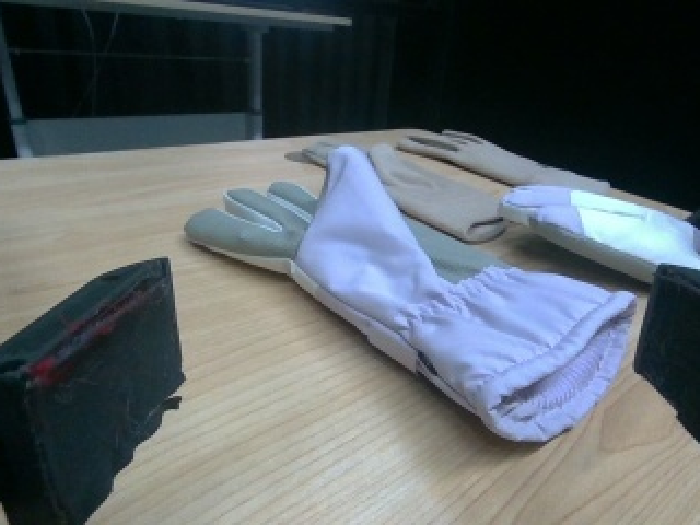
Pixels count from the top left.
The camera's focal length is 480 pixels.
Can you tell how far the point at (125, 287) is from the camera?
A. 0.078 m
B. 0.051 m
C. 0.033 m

A.

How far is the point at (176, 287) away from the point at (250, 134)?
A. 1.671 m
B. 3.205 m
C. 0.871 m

A.

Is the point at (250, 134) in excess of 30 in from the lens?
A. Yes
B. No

A.

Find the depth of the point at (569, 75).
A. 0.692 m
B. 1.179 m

A.

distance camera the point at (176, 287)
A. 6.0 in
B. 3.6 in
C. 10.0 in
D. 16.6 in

C.

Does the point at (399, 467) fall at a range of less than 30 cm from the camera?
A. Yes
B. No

A.

